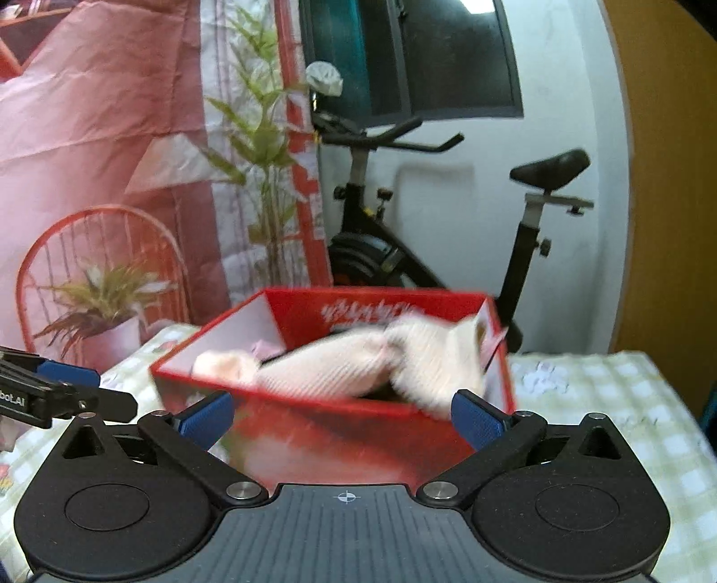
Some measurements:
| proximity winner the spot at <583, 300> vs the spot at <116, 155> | spot at <116, 155> |
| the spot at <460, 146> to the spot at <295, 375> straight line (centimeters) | 118.5 |
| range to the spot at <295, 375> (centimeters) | 24.8 |
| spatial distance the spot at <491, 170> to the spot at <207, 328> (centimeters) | 112.8 |
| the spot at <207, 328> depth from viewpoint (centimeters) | 36.3 |
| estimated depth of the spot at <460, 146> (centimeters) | 109.6 |
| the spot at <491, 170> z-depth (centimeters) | 106.3 |
